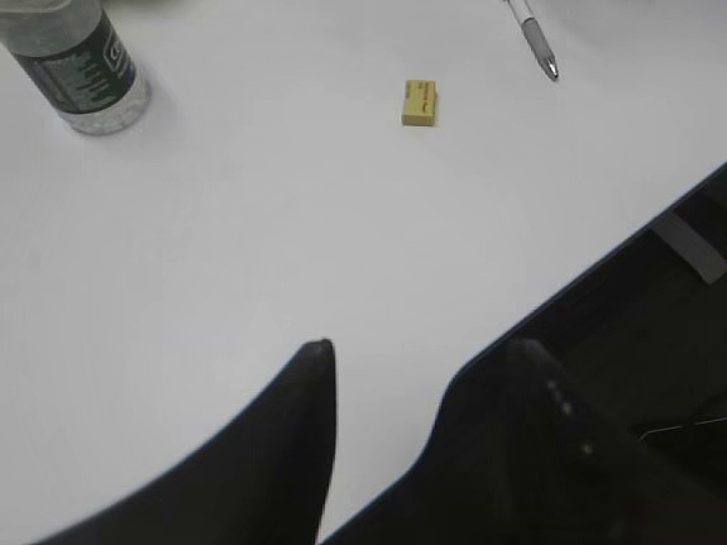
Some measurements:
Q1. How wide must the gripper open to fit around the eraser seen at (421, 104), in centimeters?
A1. 2.2cm

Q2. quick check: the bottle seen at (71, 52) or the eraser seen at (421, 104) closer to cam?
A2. the bottle

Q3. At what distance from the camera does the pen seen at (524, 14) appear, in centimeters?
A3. 47.3cm

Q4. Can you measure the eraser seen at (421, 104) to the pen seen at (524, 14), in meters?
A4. 0.125m

